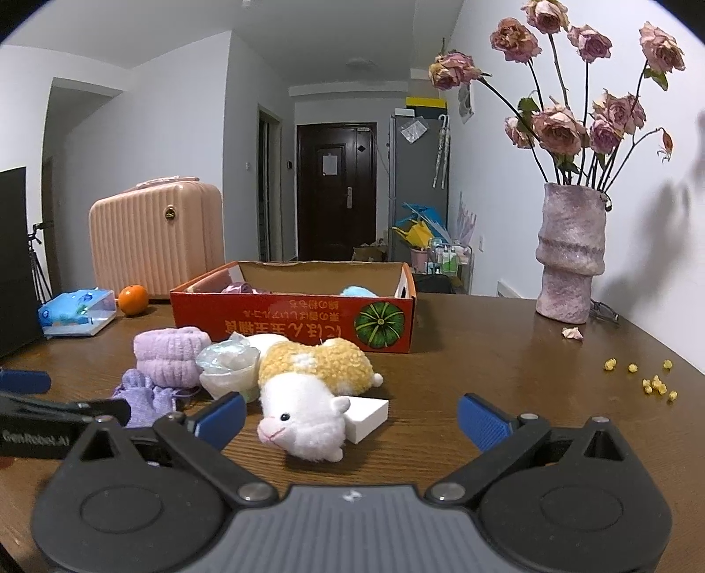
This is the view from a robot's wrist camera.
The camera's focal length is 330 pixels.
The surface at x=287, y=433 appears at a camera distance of 20 cm.
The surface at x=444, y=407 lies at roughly 29 cm from the camera.
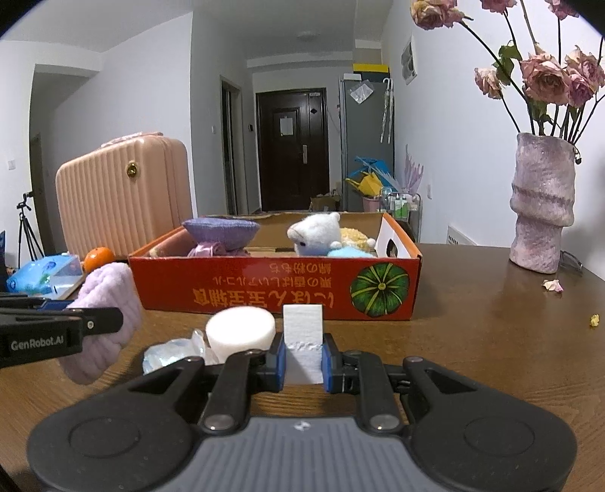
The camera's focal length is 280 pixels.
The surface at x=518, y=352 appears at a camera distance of 21 cm.
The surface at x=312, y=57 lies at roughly 348 cm from the camera.
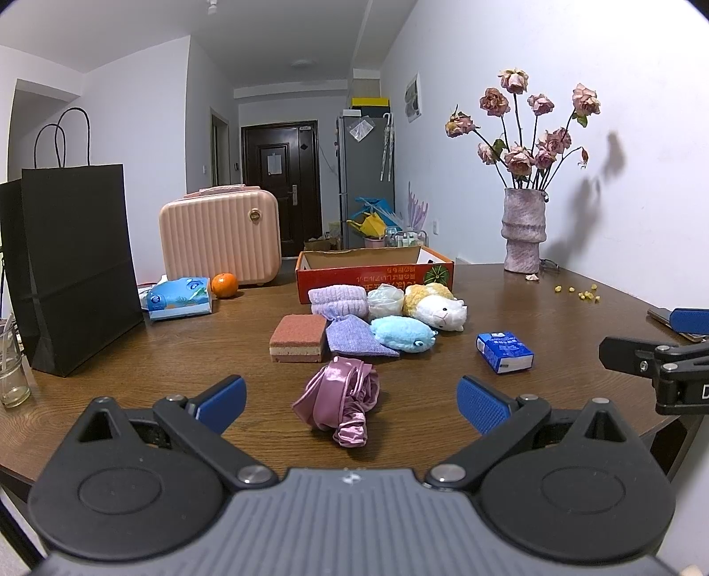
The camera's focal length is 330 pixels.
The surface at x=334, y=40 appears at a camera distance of 283 cm.
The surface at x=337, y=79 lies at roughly 413 cm from the camera.
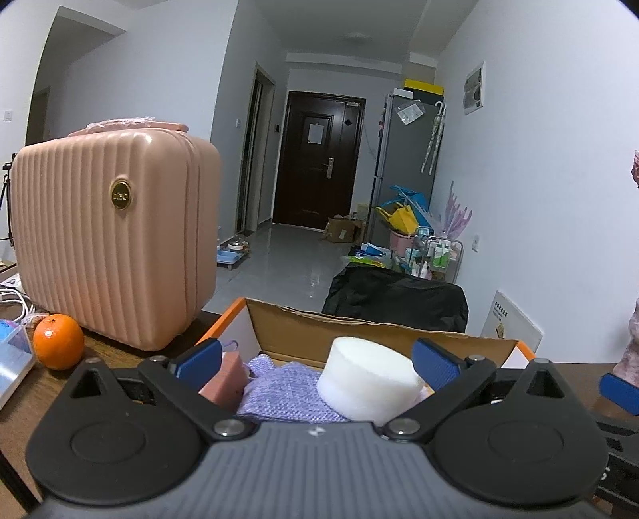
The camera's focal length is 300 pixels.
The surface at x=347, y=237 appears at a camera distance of 403 cm.
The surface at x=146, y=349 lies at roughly 27 cm from the camera.
